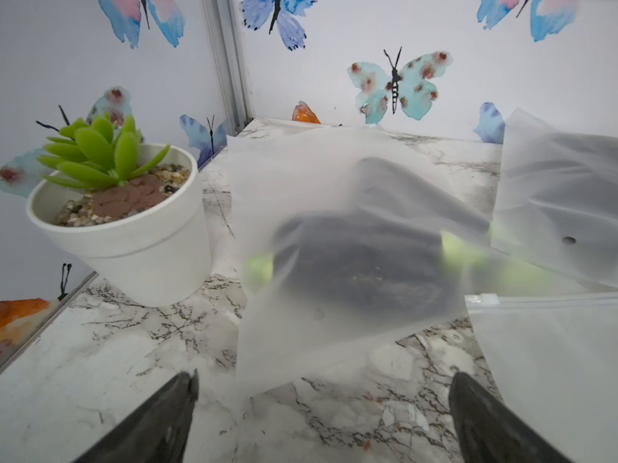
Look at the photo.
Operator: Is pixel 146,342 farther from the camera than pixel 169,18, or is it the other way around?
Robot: Pixel 169,18
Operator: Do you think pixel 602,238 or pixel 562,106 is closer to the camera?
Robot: Pixel 602,238
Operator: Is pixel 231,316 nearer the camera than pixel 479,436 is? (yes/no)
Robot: No
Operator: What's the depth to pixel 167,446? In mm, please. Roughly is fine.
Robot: 80 mm
